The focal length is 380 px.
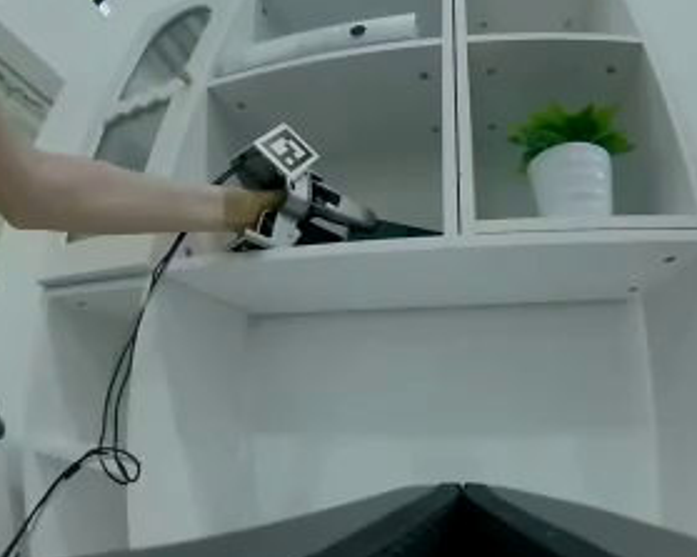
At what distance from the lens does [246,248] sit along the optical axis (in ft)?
1.505

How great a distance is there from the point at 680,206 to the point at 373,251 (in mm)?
353

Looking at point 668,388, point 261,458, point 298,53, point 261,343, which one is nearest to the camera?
point 668,388

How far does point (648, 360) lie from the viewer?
0.437 m

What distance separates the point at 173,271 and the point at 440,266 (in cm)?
34.3

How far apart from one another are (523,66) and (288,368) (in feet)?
1.976

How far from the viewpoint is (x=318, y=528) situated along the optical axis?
8.1cm

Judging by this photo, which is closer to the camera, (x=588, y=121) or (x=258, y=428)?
(x=588, y=121)

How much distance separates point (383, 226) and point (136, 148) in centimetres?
43.0

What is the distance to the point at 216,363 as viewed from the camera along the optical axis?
0.599 m

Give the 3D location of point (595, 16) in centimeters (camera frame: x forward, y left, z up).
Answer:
(53.0, -42.1, 51.3)

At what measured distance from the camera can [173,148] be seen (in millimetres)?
556

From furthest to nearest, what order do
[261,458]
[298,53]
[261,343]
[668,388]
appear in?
[261,343]
[261,458]
[298,53]
[668,388]

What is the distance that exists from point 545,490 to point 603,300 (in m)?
0.310

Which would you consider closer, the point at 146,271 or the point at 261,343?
the point at 146,271

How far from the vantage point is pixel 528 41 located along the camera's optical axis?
0.431 meters

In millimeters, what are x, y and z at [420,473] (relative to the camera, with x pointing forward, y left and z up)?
(516, -96, -292)

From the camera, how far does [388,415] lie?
0.562 metres

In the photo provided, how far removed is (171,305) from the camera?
527 mm

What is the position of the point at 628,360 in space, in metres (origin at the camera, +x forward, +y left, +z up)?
(0.452, -0.413, -0.124)

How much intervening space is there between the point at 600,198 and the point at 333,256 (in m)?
0.300

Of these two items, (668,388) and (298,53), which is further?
(298,53)

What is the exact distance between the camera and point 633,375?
442 mm
